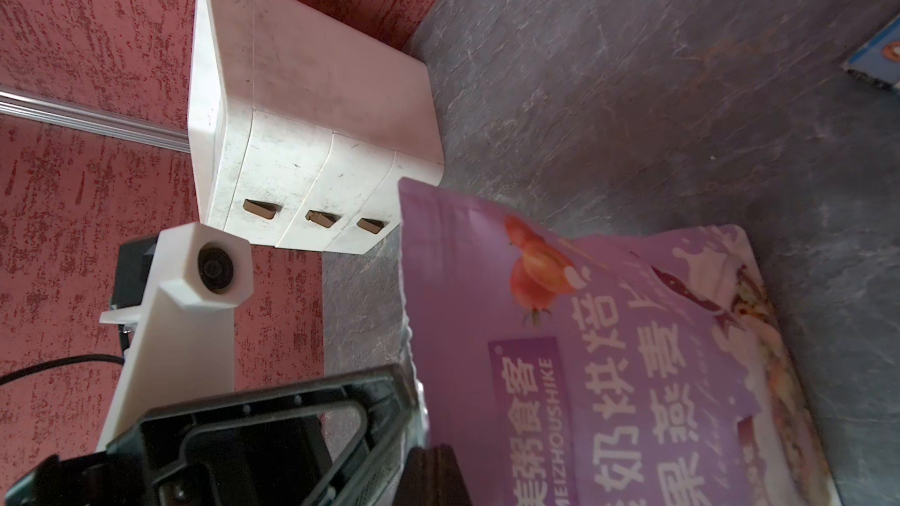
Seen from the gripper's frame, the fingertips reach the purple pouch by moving 48 millimeters to the right, 14 millimeters up and 32 millimeters forward.
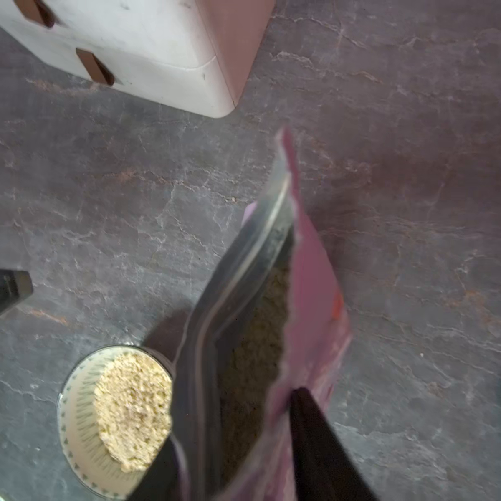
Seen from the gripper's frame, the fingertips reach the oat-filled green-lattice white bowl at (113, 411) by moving 116 millimeters to the left, 141 millimeters down and 94 millimeters forward.
